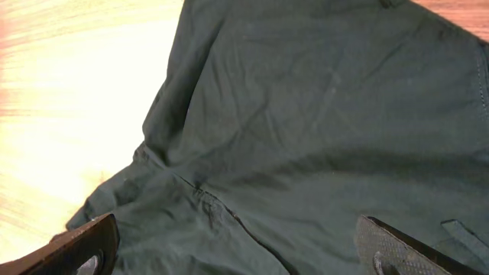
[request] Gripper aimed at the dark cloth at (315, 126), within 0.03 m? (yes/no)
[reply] no
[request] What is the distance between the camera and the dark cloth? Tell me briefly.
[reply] Its depth is about 0.234 m.
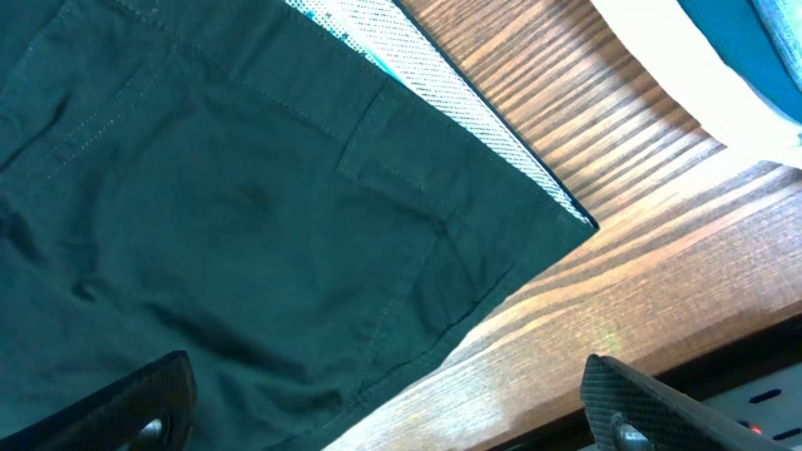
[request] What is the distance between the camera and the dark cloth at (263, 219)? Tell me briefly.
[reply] Its depth is about 0.213 m.
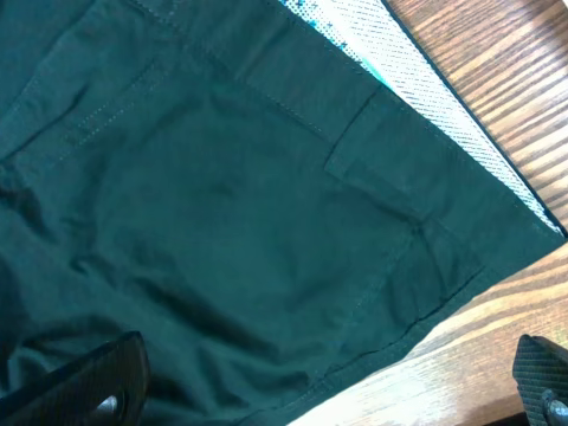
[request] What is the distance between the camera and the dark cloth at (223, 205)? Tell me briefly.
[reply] Its depth is about 0.218 m.
